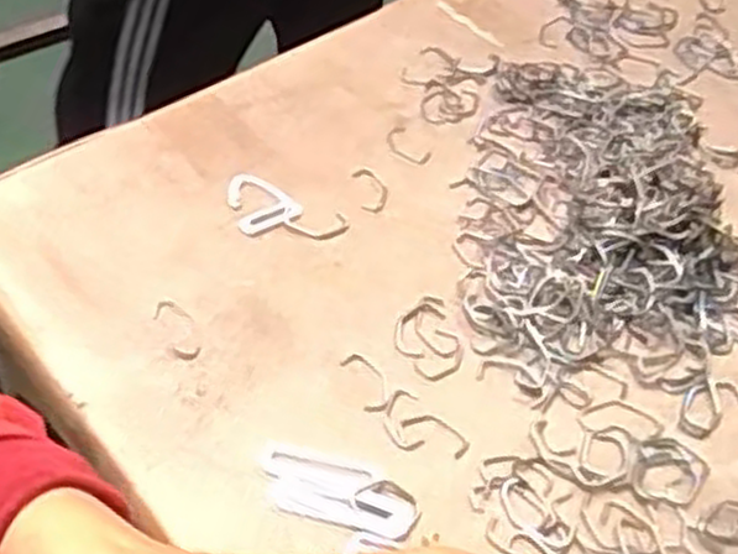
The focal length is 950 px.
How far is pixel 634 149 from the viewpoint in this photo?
0.590 metres

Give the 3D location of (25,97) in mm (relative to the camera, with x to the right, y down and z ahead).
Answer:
(-681, -356, 1797)

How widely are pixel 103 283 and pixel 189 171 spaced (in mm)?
96

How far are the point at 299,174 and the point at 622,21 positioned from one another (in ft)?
0.961

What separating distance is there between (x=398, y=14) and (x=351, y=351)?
29.8 cm

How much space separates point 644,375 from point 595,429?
1.76 inches

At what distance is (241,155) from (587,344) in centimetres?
22.1

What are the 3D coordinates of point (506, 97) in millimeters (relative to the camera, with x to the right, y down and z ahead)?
(87, -117, 620)

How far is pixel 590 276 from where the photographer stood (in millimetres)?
512

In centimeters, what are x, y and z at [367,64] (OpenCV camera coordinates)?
(-0.2, -14.1, 62.5)

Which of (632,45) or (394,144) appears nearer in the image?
(394,144)

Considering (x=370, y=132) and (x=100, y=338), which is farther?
(x=370, y=132)

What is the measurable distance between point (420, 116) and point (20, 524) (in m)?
0.421

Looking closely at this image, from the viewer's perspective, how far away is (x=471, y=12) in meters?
0.687

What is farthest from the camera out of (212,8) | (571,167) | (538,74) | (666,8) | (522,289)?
(212,8)

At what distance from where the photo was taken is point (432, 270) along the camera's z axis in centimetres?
51.5

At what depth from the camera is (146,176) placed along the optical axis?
53.5cm

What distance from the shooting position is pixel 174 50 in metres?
1.122

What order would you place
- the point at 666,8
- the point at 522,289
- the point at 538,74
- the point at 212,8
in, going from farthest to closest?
1. the point at 212,8
2. the point at 666,8
3. the point at 538,74
4. the point at 522,289

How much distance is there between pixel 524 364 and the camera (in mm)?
479

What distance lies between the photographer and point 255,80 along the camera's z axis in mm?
595

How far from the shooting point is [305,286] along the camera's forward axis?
0.498 m

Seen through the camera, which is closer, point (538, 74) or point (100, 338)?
point (100, 338)
